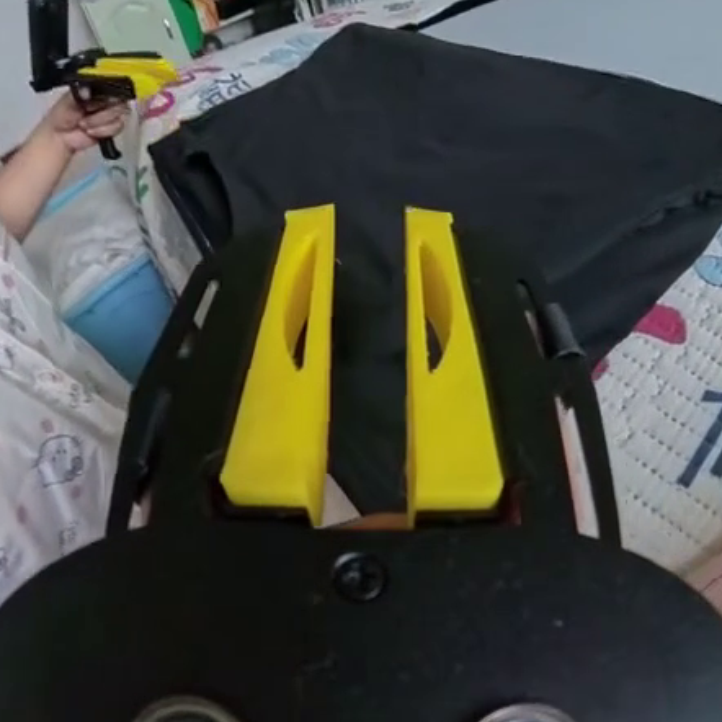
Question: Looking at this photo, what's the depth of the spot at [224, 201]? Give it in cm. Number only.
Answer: 37.5

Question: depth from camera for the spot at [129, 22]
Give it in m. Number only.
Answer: 1.700

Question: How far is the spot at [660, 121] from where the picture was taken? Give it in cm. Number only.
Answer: 27.7

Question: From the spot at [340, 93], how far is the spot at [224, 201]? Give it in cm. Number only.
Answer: 19.3

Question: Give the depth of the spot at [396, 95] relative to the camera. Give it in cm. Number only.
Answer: 40.7

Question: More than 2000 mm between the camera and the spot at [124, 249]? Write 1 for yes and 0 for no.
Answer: 0

